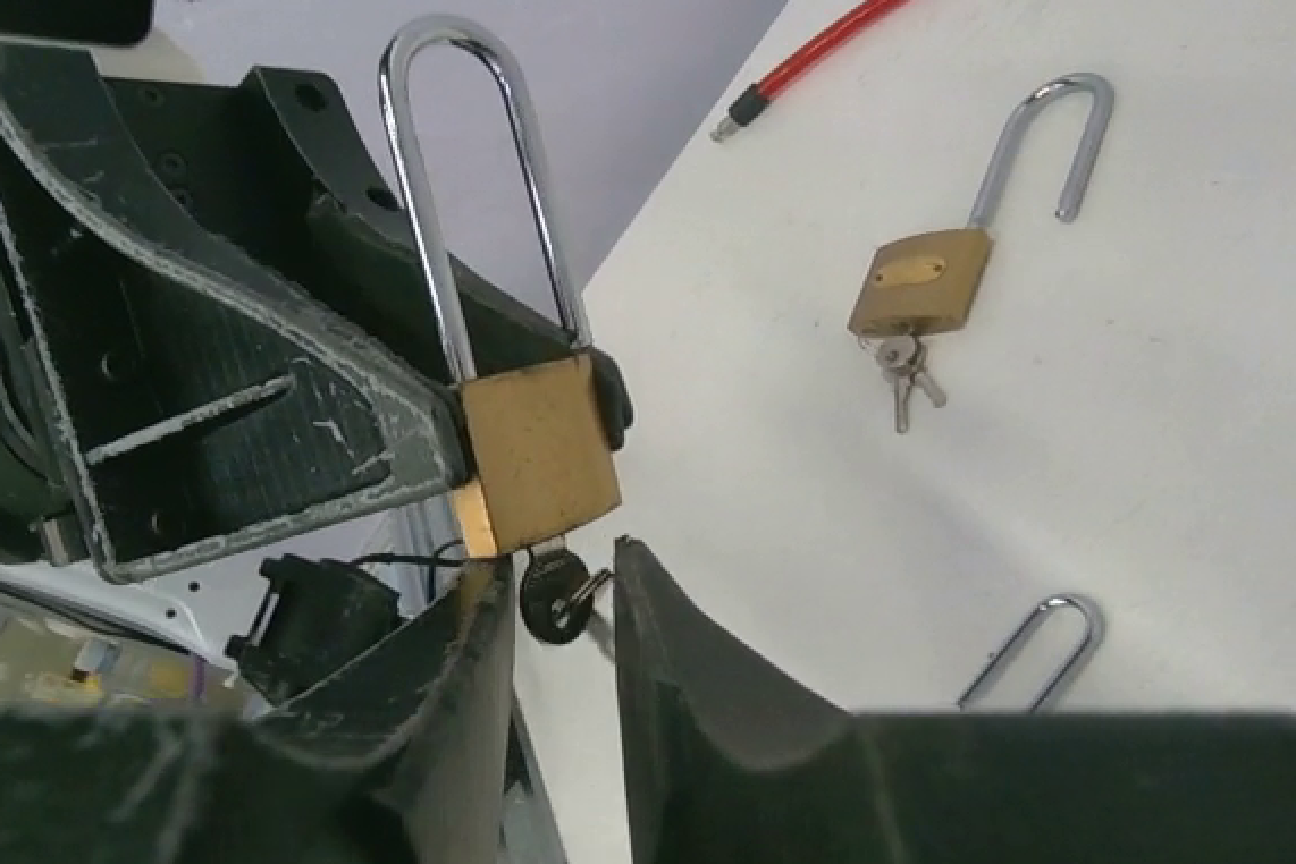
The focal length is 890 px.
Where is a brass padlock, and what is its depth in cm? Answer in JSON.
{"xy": [541, 479], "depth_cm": 13.3}
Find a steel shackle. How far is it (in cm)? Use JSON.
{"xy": [430, 30], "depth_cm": 11.9}
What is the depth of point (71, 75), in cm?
16.2
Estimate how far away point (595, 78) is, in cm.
73.3
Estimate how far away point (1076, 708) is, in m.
0.28
